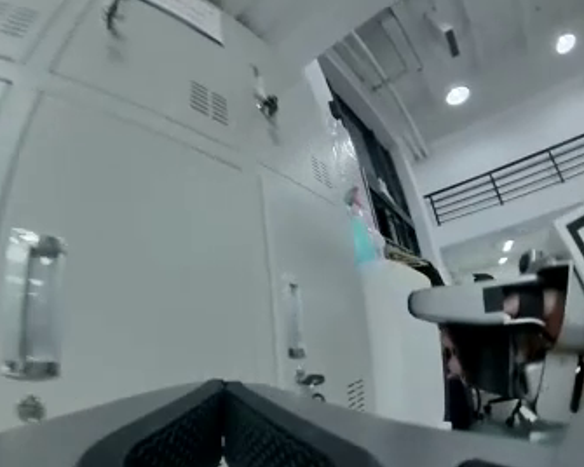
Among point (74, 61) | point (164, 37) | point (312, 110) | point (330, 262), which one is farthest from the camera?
point (312, 110)

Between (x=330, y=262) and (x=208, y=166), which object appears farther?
(x=330, y=262)

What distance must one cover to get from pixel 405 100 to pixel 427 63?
870 millimetres

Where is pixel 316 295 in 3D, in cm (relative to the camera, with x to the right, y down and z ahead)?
(4.0, 9.5, 40.9)

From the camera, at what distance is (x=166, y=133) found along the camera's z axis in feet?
0.889

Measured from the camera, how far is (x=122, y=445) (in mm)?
46

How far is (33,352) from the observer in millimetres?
112

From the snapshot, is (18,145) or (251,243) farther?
(251,243)

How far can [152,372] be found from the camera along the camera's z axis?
0.179 metres

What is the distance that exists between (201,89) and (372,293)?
1.558 ft

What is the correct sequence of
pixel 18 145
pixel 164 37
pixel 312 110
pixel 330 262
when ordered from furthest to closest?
pixel 312 110 → pixel 330 262 → pixel 164 37 → pixel 18 145

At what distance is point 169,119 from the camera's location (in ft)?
0.928

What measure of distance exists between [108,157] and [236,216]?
162 mm

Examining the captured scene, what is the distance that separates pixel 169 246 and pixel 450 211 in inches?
266.54

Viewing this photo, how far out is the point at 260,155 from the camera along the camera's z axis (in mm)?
408

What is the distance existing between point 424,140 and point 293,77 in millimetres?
6649

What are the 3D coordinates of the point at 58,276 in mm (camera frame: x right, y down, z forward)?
(-169, 30, 142)

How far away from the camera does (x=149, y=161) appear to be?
240mm

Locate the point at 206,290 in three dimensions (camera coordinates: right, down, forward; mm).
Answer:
(-84, 57, 250)

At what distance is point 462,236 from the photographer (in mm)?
5627

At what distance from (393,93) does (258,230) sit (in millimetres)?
5542

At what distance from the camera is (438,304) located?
20.1 centimetres

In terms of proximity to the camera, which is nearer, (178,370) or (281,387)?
(178,370)
